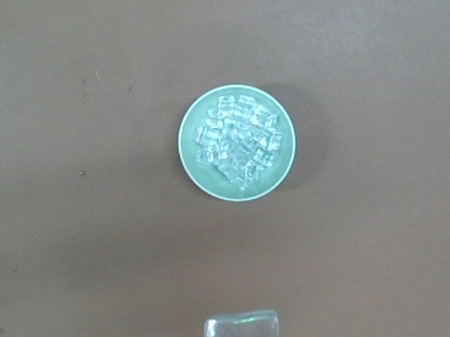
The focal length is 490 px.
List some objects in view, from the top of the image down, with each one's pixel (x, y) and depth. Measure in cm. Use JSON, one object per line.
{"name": "clear ice cube", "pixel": [226, 103], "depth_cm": 57.3}
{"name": "clear ice cube", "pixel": [245, 105], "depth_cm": 57.4}
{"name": "clear ice cube", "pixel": [260, 117], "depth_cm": 57.6}
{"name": "clear ice cube", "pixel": [240, 133], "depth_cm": 58.0}
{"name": "clear ice cube", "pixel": [205, 136], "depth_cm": 58.0}
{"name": "clear ice cube", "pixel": [276, 137], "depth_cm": 57.8}
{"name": "clear ice cube", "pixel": [225, 147], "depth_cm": 58.2}
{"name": "clear ice cube", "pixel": [205, 155], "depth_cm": 58.3}
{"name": "clear ice cube", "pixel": [241, 156], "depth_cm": 58.4}
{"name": "clear ice cube", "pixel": [265, 158], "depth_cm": 58.5}
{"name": "clear ice cube", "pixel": [230, 167], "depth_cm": 58.5}
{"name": "light green bowl", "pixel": [209, 180], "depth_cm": 58.3}
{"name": "clear ice cube", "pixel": [241, 181], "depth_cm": 58.7}

